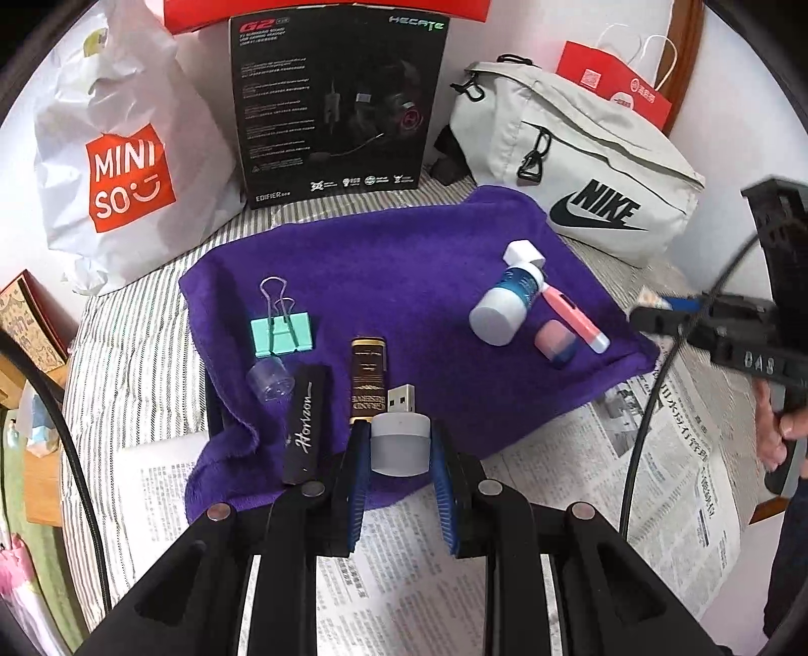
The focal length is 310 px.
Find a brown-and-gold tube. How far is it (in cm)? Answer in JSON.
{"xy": [367, 376], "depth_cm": 19.8}
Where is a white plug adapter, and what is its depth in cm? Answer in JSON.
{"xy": [524, 255], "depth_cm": 26.3}
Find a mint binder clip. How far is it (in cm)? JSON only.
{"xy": [281, 328], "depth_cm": 20.3}
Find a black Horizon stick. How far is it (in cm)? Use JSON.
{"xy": [304, 424], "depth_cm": 17.1}
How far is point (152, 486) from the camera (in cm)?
14.6
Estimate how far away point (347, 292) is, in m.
0.246
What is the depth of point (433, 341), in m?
0.230
